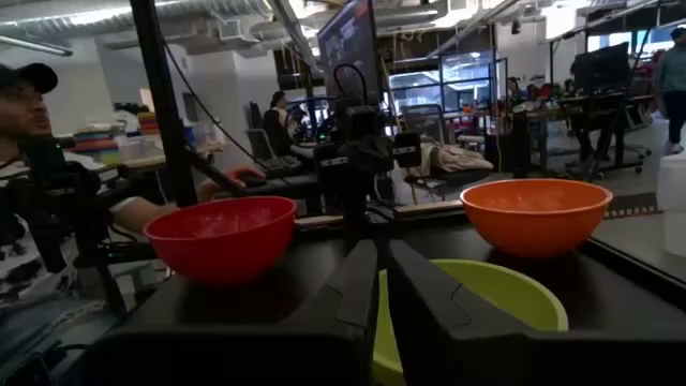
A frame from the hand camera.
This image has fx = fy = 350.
do i go right to grab the yellow-green bowl at <506, 287>?
Answer: Yes.
In the camera on the hand, the yellow-green bowl at <506, 287> is how much up or down from the gripper center line? Tell me briefly.
Answer: Looks like 0.154 metres down.
State the lateral offset of the red bowl at <220, 240> with respect to the gripper tips. Tell me briefly.
Answer: Looks like 0.183 metres left.
If we only count the gripper's forward direction, how far is the yellow-green bowl at <506, 287> from the fingertips? Tell me briefly.
Answer: 0.199 metres ahead.
Given the gripper's current pointing direction, how far ahead of the fingertips is the red bowl at <220, 240>? Tell me briefly.
Answer: The red bowl at <220, 240>: 0.329 metres.
